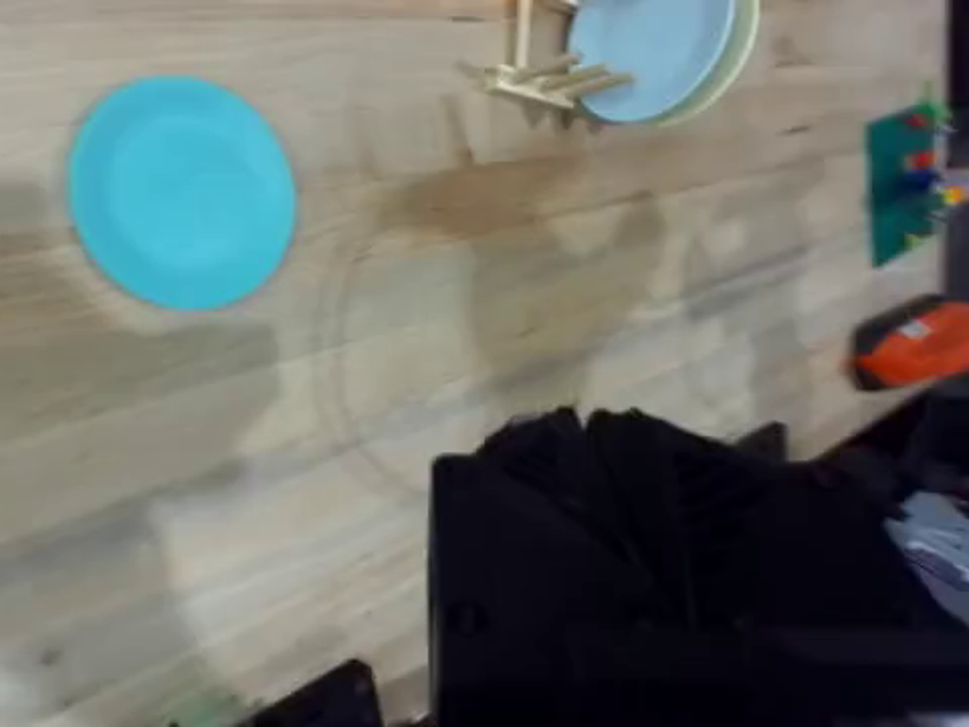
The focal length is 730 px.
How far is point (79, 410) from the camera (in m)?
0.360
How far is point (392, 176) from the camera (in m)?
0.450
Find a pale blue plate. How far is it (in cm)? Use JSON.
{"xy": [184, 200], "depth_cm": 37.7}
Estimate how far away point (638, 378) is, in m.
0.606
